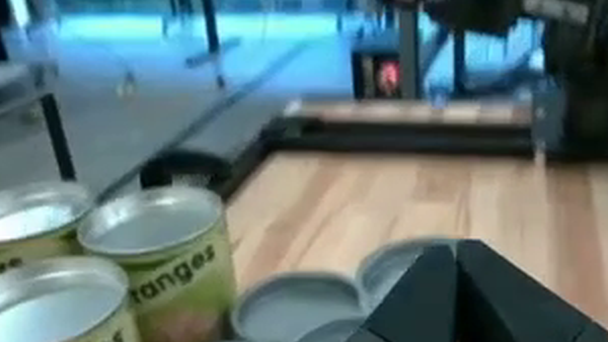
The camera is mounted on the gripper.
Q: From the camera, how far is the point at (519, 211)?
Options: 1.03m | 0.59m
A: 0.59m
Q: From the camera, how far is the point at (19, 114)?
Options: 23.87m | 12.99m | 3.84m | 7.07m
A: 3.84m
Q: From the camera, how far is the cans at (41, 316)?
Options: 0.27m | 0.52m | 1.03m
A: 0.27m
Q: From the camera, how far is the point at (319, 11)?
Options: 6.52m | 2.11m | 4.48m | 3.08m
A: 4.48m
